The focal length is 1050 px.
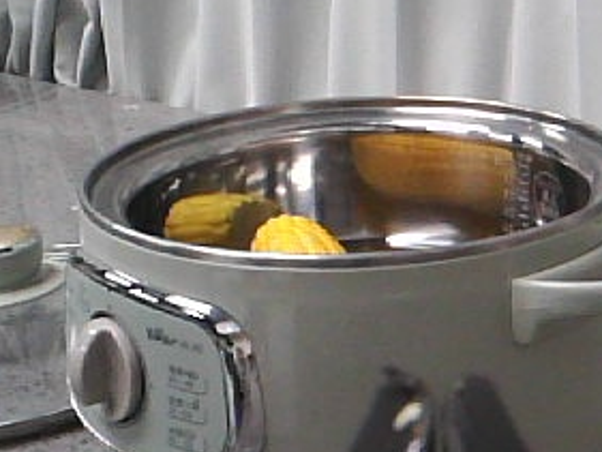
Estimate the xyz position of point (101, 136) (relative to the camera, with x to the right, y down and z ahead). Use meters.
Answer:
(-0.189, -0.087, 1.036)

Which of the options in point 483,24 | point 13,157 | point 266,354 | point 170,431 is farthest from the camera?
point 13,157

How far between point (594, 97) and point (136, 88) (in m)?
0.569

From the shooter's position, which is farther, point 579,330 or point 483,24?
point 483,24

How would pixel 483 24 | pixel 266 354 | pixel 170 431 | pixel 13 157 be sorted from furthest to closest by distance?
pixel 13 157 > pixel 483 24 > pixel 170 431 > pixel 266 354

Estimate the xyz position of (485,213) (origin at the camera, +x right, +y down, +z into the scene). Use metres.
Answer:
(0.093, -0.006, 0.524)

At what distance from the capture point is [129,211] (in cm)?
46.1

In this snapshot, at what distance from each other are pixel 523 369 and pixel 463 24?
1.769ft

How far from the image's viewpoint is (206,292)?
36.4 centimetres

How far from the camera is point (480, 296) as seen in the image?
34.9cm

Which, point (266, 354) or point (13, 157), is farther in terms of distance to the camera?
point (13, 157)

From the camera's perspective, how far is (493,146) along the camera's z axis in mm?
516

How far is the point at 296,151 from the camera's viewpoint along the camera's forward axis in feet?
1.812

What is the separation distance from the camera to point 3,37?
1.362 meters

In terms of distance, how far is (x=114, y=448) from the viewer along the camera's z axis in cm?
41.6

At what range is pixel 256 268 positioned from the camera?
1.158ft

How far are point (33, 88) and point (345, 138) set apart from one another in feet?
2.554

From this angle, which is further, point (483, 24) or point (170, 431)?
point (483, 24)

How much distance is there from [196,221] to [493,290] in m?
0.201

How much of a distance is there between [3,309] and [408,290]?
0.316 meters

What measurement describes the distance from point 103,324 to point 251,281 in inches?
2.75

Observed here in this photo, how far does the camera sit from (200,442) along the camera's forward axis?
1.239 feet

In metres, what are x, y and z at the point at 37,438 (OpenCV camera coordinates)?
(-0.122, 0.099, 0.522)
